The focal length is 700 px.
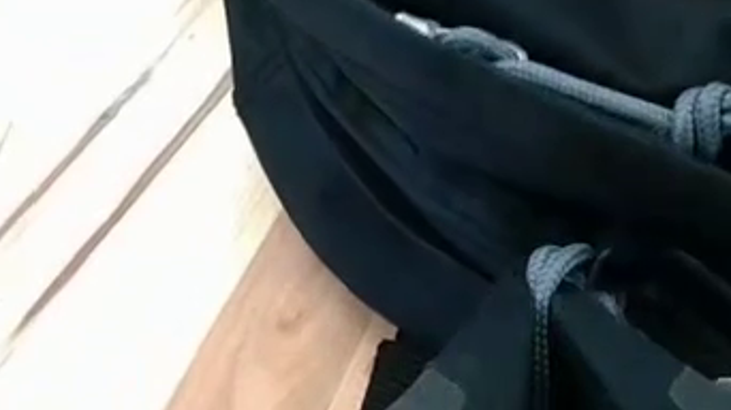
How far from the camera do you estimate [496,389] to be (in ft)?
0.224

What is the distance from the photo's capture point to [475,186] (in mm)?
139

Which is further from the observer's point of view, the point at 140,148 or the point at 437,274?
the point at 140,148

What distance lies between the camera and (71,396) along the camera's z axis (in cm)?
21.2

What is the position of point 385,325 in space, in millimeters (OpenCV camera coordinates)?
(7, 35, 203)

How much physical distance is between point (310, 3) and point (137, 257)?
4.85 inches

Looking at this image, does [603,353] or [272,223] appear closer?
[603,353]

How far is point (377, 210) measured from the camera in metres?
0.164

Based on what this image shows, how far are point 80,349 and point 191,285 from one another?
1.41 inches

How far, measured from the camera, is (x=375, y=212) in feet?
0.543

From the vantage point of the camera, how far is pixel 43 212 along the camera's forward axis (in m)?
0.250

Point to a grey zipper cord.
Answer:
(548,276)

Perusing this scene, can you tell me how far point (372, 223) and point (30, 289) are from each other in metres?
0.127

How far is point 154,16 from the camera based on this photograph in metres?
0.294

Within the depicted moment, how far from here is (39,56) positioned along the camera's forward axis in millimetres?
292

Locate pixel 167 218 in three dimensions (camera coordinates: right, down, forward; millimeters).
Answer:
(-63, 4, 238)

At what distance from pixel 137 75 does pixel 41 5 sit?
0.067 metres

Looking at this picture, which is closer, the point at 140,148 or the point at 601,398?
the point at 601,398
